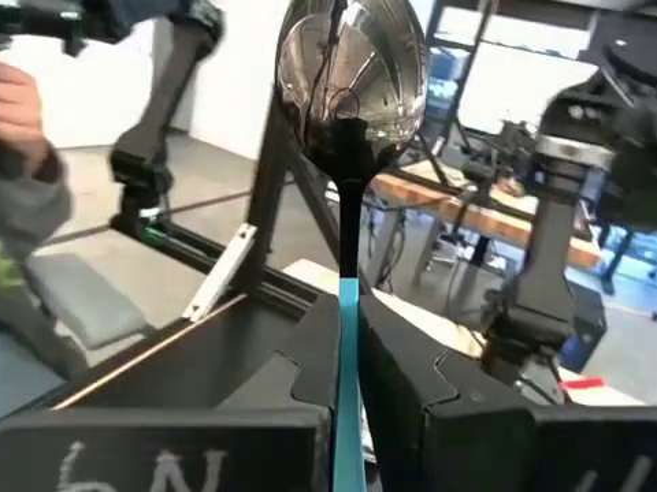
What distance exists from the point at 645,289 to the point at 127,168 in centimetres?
439.0

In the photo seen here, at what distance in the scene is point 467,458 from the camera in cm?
4.9

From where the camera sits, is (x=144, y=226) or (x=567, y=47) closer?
(x=144, y=226)

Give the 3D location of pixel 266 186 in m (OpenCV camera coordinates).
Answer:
(-0.084, -0.080, 0.595)

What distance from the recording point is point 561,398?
563 mm

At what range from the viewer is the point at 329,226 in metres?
0.58

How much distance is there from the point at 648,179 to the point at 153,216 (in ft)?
2.31

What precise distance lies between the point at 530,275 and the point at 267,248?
1.120 ft

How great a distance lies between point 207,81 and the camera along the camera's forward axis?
437.4cm

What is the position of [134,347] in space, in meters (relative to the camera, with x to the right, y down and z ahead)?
(-0.217, 0.114, 0.491)

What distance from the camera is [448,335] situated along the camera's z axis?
693mm

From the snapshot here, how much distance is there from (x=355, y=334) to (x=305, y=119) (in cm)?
4.8

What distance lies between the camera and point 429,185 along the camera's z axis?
1.62m

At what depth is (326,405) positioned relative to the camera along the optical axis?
0.06 meters

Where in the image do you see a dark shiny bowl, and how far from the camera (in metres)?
(353, 69), 0.092 metres

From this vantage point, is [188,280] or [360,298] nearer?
[360,298]

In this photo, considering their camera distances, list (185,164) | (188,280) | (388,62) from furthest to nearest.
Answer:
(185,164), (188,280), (388,62)

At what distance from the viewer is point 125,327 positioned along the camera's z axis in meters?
0.64
